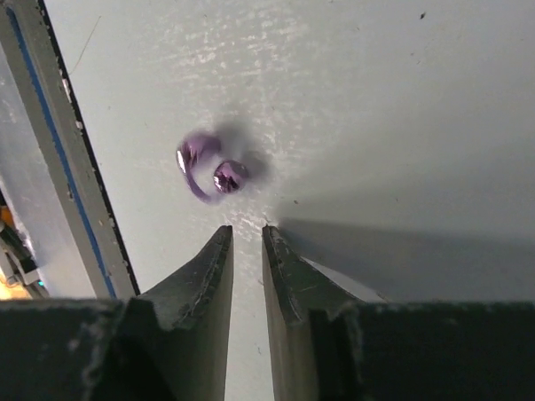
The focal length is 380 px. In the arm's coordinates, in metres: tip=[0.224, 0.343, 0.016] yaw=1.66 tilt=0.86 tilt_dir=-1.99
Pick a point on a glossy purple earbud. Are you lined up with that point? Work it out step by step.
Glossy purple earbud: at (198, 150)
Spot straight below the gripper: (261, 226)
Gap right in the picture ≈ -0.033 m
Gap up in the picture ≈ 0.025 m
Picture right, in the arm's axes = (cos(yaw), sin(yaw)) = (cos(1.66), sin(1.66)) = (-0.089, 0.996)
Picture up, in the arm's axes = (-sin(yaw), cos(yaw)) = (-0.996, -0.089)
Move = gap right * picture right + gap up * picture up = -0.033 * (-0.089, 0.996) + 0.025 * (-0.996, -0.089) = (-0.022, -0.035) m
Goal = tip + move = (0.224, 0.343) + (-0.022, -0.035) = (0.202, 0.308) m
Distance to move = sqrt((-0.022)^2 + (-0.035)^2) = 0.041 m
Lined up (within 0.02 m)? 0.041 >= 0.02, so no
